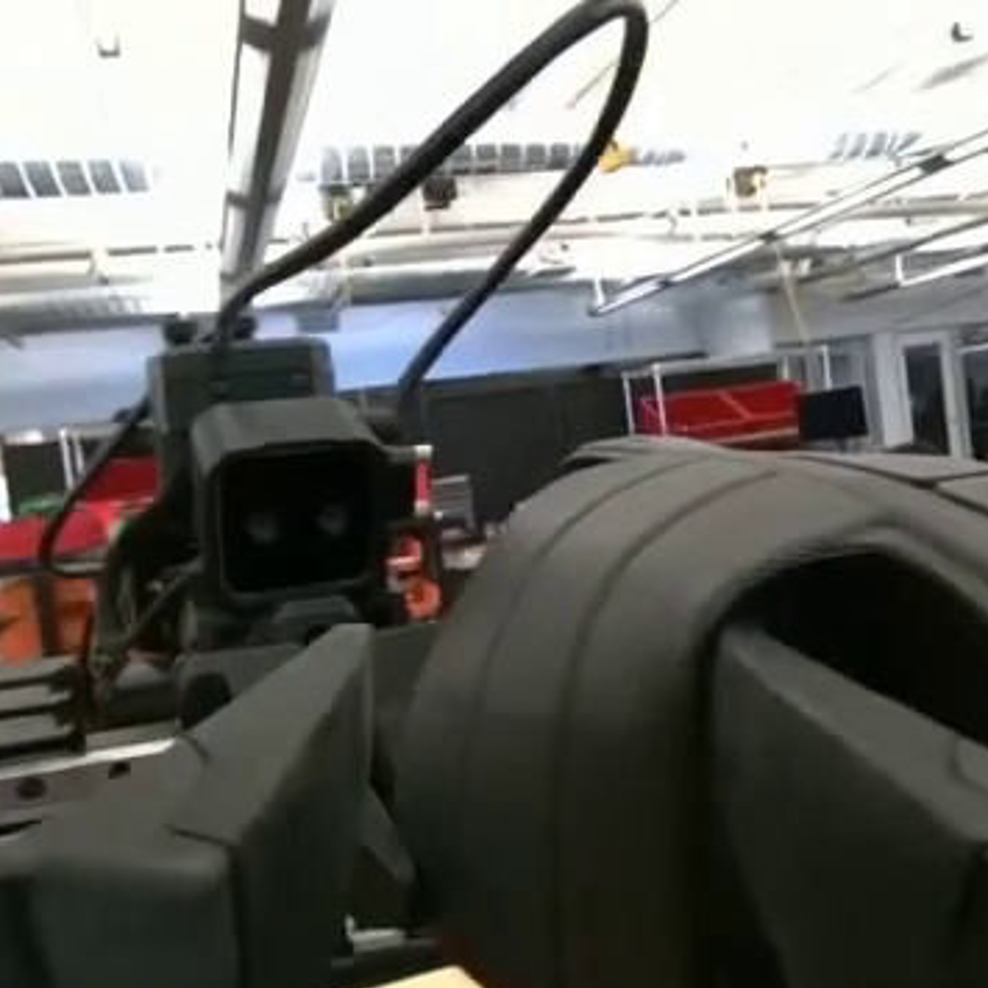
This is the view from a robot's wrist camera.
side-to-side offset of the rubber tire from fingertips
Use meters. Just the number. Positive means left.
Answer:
-0.003
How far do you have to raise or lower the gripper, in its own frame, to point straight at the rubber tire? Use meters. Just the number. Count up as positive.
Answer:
-0.017
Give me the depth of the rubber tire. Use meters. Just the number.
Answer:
0.120
